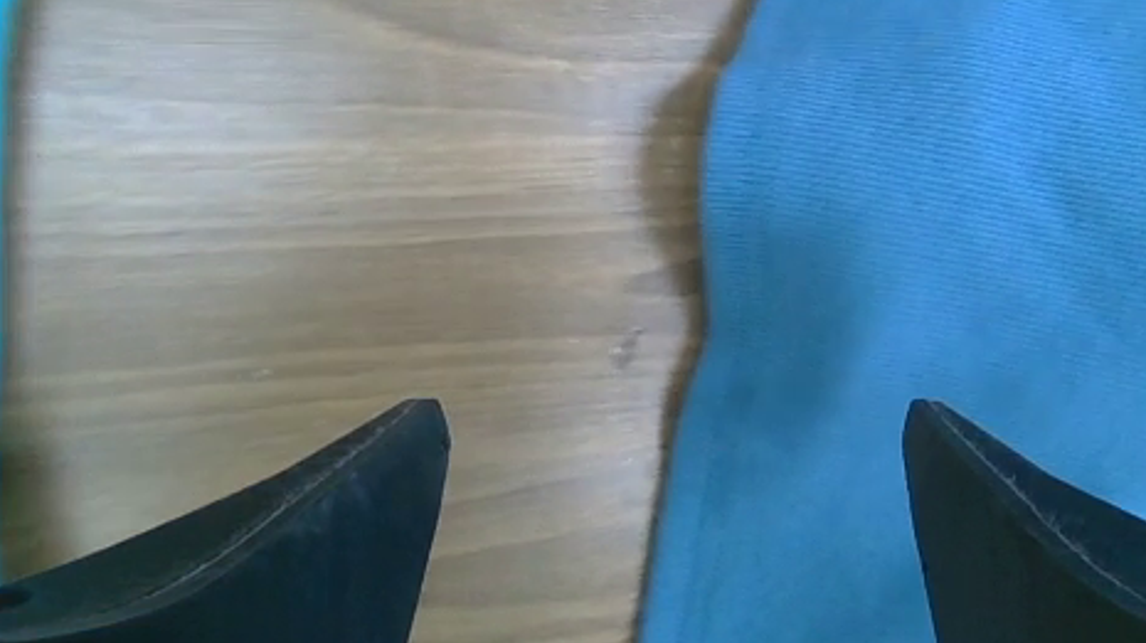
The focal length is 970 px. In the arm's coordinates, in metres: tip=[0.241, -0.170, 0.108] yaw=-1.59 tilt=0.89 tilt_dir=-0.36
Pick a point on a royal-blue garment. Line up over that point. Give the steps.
Royal-blue garment: at (1083, 158)
Going straight down, the gripper lands at: (543, 365)
Gap right in the picture ≈ 0.103 m
Gap up in the picture ≈ 0.047 m
Picture right, in the arm's axes = (cos(yaw), sin(yaw)) = (cos(-1.59), sin(-1.59)) = (-0.019, -1.000)
Picture up, in the arm's axes = (-sin(yaw), cos(yaw)) = (1.000, -0.019)
Move = gap right * picture right + gap up * picture up = 0.103 * (-0.019, -1.000) + 0.047 * (1.000, -0.019) = (0.045, -0.104) m
New position = tip + move = (0.241, -0.170) + (0.045, -0.104) = (0.286, -0.274) m
Length of the move = sqrt(0.045^2 + (-0.104)^2) = 0.113 m
Already lined up (within 0.02 m)? 0.113 >= 0.02, so no
